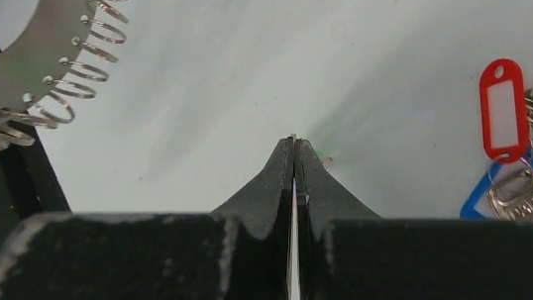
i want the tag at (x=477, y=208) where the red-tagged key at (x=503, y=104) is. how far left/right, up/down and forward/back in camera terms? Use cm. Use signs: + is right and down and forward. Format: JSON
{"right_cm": 1.2, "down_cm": -4.7, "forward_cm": 0.0}

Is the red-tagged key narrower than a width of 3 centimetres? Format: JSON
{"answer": true}

